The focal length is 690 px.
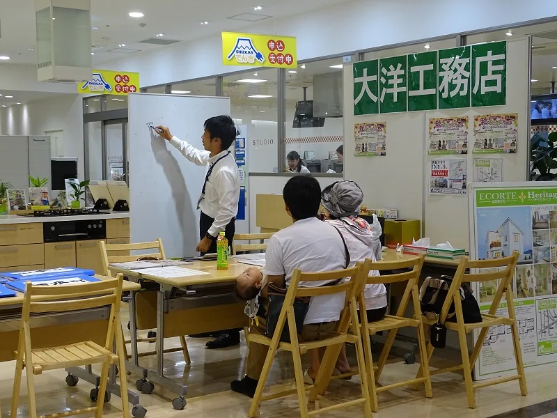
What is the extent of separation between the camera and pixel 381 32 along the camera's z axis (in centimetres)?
829

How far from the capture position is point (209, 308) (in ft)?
15.5

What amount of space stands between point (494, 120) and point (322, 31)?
444cm

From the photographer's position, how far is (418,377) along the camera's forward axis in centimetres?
455

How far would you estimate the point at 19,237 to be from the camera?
22.3 feet

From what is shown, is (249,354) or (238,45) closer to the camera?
(249,354)

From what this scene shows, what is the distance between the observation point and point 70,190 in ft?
26.1

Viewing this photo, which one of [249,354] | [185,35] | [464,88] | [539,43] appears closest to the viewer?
[249,354]

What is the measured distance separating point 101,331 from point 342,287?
1445 mm

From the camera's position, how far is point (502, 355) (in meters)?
4.72

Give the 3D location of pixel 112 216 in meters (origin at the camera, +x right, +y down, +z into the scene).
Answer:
(-1.78, 0.08, 7.43)

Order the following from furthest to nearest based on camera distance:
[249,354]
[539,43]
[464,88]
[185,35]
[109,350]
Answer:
[185,35]
[539,43]
[464,88]
[249,354]
[109,350]

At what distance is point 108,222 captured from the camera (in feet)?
24.4

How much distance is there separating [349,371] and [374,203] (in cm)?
181

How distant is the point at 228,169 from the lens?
212 inches

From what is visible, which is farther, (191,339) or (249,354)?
(191,339)

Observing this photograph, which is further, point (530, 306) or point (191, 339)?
point (191, 339)

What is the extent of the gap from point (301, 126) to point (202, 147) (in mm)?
3233

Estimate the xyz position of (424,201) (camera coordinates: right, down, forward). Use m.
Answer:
(1.18, -0.06, 5.59)

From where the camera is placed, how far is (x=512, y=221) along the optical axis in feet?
15.6

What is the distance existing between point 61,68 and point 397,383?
451 cm

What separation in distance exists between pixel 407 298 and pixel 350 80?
8.26 feet

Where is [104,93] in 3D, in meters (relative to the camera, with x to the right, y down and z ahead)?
(-2.97, -1.98, 11.80)
